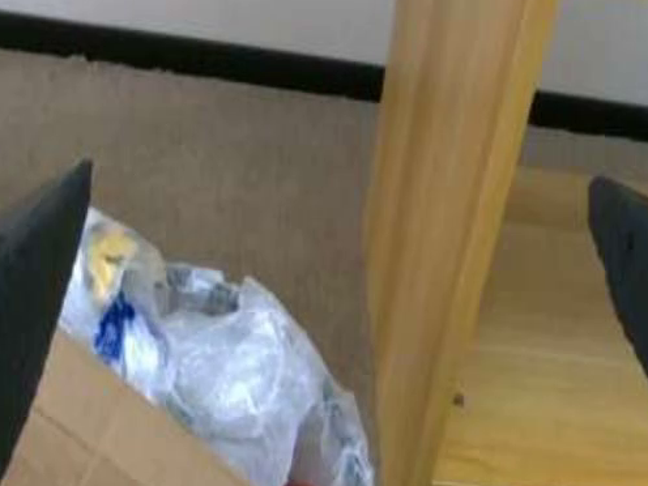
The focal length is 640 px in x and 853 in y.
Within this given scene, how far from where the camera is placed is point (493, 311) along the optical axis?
69.8cm

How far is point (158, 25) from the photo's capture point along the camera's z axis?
1.031 meters

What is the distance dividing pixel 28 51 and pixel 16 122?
15.7cm

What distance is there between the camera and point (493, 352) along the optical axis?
663 millimetres

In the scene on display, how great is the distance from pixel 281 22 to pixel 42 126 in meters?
0.399

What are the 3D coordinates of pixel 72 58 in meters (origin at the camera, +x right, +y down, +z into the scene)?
(-0.441, -0.243, 1.084)

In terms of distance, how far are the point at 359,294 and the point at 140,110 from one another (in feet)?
1.482

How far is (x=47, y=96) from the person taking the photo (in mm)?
1020

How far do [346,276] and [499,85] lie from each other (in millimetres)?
461

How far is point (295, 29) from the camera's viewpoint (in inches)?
40.92

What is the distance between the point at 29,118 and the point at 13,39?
0.152 m

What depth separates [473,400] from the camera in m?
0.626

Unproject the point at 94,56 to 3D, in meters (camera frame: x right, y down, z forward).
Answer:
(-0.398, -0.242, 1.075)

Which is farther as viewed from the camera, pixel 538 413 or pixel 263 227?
pixel 263 227

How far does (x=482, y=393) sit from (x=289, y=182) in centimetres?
41.1

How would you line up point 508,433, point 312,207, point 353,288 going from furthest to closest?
point 312,207
point 353,288
point 508,433

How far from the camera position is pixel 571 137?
3.538ft

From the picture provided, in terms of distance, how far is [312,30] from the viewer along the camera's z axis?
1040 millimetres

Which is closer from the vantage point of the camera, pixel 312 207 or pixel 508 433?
pixel 508 433

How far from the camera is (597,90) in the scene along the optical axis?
1071mm

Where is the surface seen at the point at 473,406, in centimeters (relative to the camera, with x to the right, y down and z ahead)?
(14.1, 11.6, 62.2)

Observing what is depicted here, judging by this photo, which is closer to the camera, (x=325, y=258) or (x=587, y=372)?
(x=587, y=372)

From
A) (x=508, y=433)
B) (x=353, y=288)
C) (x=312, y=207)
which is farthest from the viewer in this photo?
(x=312, y=207)
